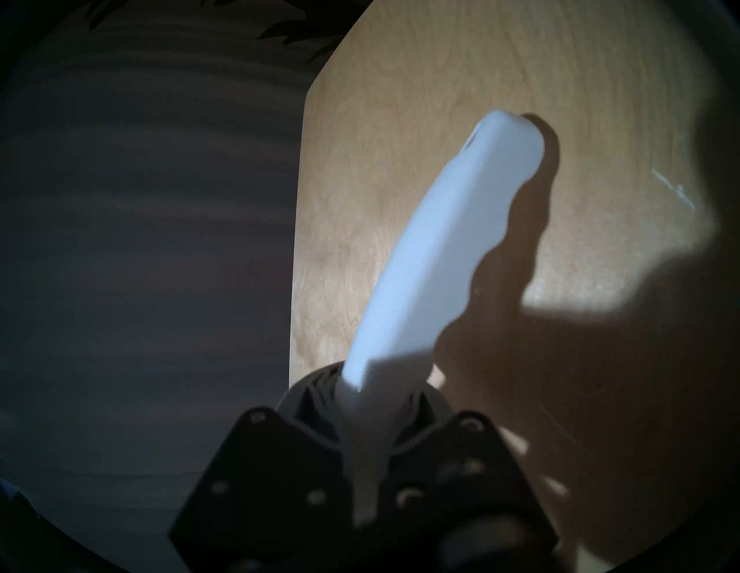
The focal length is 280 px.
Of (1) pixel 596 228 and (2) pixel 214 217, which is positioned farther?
(2) pixel 214 217

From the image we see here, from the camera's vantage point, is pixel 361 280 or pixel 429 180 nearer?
pixel 429 180

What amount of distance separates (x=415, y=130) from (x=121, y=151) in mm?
948

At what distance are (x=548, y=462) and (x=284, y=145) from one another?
3.262 feet

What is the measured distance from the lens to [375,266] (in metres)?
0.175

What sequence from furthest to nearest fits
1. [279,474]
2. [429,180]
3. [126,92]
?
[126,92] > [429,180] > [279,474]

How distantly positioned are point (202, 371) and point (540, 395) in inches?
41.62

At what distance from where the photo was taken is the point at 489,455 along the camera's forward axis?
0.065 metres

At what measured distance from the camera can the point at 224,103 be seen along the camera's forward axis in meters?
0.766

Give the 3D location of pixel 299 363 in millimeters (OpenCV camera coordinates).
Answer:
(-81, 98, 341)

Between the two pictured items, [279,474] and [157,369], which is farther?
[157,369]

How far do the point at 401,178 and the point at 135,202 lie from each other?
0.910 meters

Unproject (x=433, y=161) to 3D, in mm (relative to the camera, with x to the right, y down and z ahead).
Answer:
(31, -56, 127)

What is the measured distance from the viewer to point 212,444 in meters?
0.948

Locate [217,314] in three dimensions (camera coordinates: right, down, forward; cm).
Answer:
(-48.9, 10.3, 89.5)

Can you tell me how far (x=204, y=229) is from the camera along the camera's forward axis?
0.826 m

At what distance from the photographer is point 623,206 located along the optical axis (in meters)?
0.060

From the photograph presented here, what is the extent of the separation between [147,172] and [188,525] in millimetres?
973

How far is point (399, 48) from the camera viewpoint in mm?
150

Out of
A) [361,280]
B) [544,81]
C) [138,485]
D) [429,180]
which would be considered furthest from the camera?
[138,485]

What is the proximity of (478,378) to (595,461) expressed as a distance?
0.154 feet

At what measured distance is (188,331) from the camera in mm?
864

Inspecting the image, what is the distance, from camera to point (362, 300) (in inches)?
7.51
